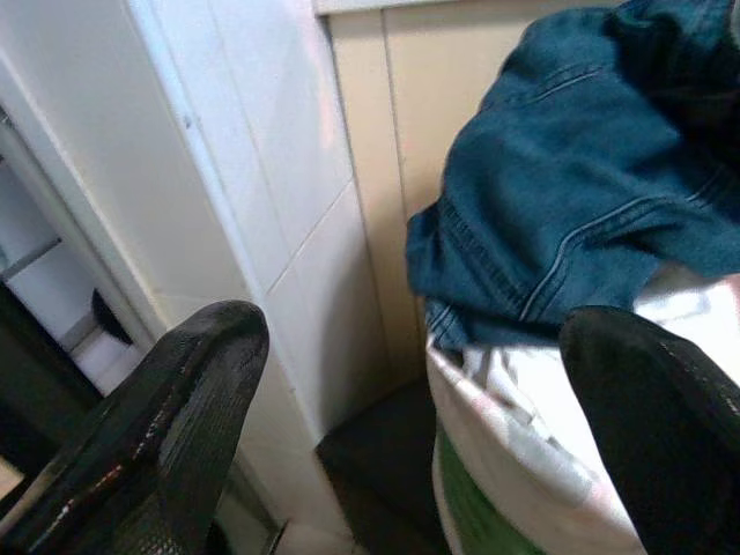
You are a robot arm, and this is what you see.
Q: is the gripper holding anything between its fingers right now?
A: no, nothing's gripped
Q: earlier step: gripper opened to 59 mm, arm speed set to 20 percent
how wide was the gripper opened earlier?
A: it was opened to 59 mm.
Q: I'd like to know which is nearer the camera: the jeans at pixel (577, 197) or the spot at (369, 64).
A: The jeans at pixel (577, 197) is in front.
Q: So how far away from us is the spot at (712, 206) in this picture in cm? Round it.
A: I'd say 25 centimeters.
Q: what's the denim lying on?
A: it's draped on top of a pale fabric hamper or bag with some green on its side.
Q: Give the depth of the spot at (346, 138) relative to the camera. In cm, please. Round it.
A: It's 54 centimeters away.
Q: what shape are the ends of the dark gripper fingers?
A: rounded
